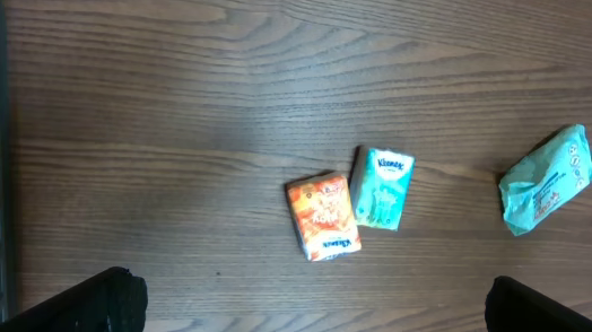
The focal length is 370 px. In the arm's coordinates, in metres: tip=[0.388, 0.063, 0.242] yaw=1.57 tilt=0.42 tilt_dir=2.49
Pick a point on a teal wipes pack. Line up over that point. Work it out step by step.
Teal wipes pack: pixel (551, 175)
Where the gripper would land: (242, 164)
Gap right in the picture ≈ 0.318 m
Gap up in the picture ≈ -0.016 m
Picture right, in the arm's axes = (cos(yaw), sin(yaw)) = (cos(1.57), sin(1.57)) = (0.001, 1.000)
Picture up, in the arm's axes = (-sin(yaw), cos(yaw)) = (-1.000, 0.001)
Move = gap right · picture right + gap up · picture up = 0.318 · (0.001, 1.000) + (-0.016) · (-1.000, 0.001) = (0.016, 0.318) m
Target = tip + move = (0.388, 0.063) + (0.016, 0.318) = (0.404, 0.381) m
Length of the move = √(0.016² + 0.318²) = 0.318 m
Lined up to begin with (within 0.02 m)? 0.318 ≥ 0.02, so no
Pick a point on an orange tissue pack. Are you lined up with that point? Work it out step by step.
Orange tissue pack: pixel (320, 204)
Where the gripper would land: (242, 164)
Gap right in the picture ≈ 0.066 m
Gap up in the picture ≈ -0.034 m
Picture right, in the arm's axes = (cos(yaw), sin(yaw)) = (cos(1.57), sin(1.57)) = (0.001, 1.000)
Picture up, in the arm's axes = (-sin(yaw), cos(yaw)) = (-1.000, 0.001)
Move = gap right · picture right + gap up · picture up = 0.066 · (0.001, 1.000) + (-0.034) · (-1.000, 0.001) = (0.034, 0.066) m
Target = tip + move = (0.388, 0.063) + (0.034, 0.066) = (0.422, 0.129) m
Length of the move = √(0.034² + 0.066²) = 0.074 m
Lined up (within 0.02 m)? 0.074 ≥ 0.02, so no
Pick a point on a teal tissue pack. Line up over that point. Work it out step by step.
Teal tissue pack: pixel (383, 166)
Where the gripper would land: (242, 164)
Gap right in the picture ≈ 0.126 m
Gap up in the picture ≈ -0.002 m
Picture right, in the arm's axes = (cos(yaw), sin(yaw)) = (cos(1.57), sin(1.57)) = (0.001, 1.000)
Picture up, in the arm's axes = (-sin(yaw), cos(yaw)) = (-1.000, 0.001)
Move = gap right · picture right + gap up · picture up = 0.126 · (0.001, 1.000) + (-0.002) · (-1.000, 0.001) = (0.002, 0.126) m
Target = tip + move = (0.388, 0.063) + (0.002, 0.126) = (0.390, 0.189) m
Length of the move = √(0.002² + 0.126²) = 0.126 m
Lined up to begin with (within 0.02 m)? 0.126 ≥ 0.02, so no
